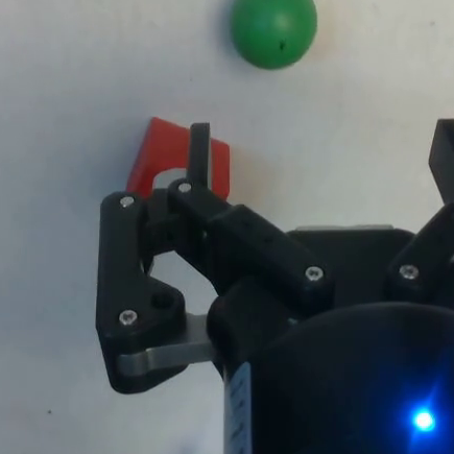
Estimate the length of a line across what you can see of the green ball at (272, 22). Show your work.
Physical span: about 4.3 cm
Edge pixels: (229, 22), (316, 22)
Span in the image = 316 - 229 = 87 px
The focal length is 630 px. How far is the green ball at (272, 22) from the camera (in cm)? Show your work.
Distance from the camera = focal length * physical span / span in the image = 630 * 4.3 / 87 = 31.1 cm
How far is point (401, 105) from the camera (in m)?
0.374
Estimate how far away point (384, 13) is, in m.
0.340
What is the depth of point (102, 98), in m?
0.368
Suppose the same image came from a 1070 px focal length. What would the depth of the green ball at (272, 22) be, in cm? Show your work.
Distance from the camera = focal length * physical span / span in the image = 1070 * 4.3 / 87 = 52.9 cm
